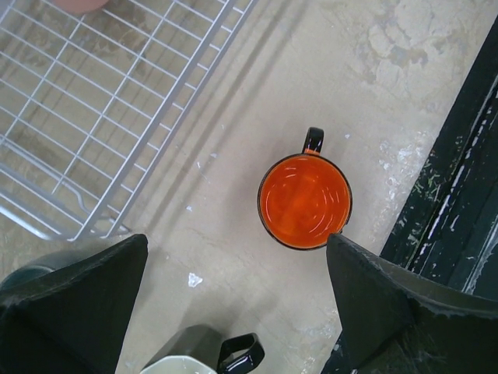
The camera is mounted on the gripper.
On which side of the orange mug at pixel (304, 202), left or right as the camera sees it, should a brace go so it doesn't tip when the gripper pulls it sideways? left
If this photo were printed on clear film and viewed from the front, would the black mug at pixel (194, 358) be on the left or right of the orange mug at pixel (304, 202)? left
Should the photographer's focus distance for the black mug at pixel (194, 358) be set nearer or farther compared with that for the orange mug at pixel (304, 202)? nearer
